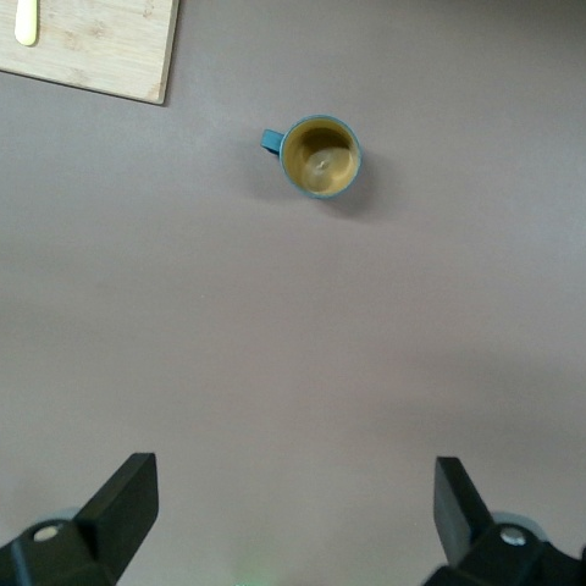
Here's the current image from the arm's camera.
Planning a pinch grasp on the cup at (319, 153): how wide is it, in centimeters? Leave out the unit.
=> 8.1
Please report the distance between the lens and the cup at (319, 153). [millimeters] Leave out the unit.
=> 546
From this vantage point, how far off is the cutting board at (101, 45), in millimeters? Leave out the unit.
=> 540
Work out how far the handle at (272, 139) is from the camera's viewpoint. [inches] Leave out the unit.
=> 19.3
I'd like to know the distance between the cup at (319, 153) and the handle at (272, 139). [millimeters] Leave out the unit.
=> 74
